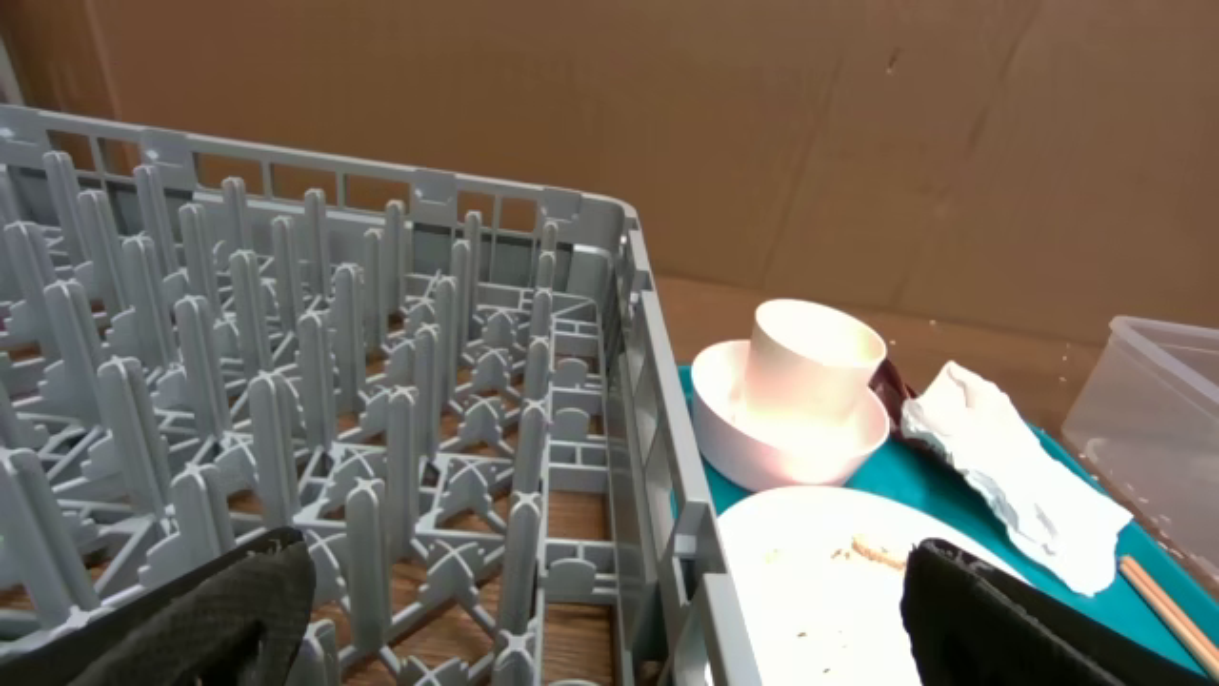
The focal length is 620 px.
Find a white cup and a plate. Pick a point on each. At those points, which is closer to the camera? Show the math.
White cup: at (814, 361), depth ≈ 32.6 cm
Plate: at (819, 593), depth ≈ 29.6 cm
Comparison: 29.6 < 32.6
Closer to the camera: plate
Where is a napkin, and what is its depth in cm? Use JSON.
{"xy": [1063, 523], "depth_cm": 35.2}
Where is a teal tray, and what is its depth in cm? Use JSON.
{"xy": [896, 475], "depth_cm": 39.6}
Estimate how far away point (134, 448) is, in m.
0.25
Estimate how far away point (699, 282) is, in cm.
62.3
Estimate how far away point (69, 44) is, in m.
0.53
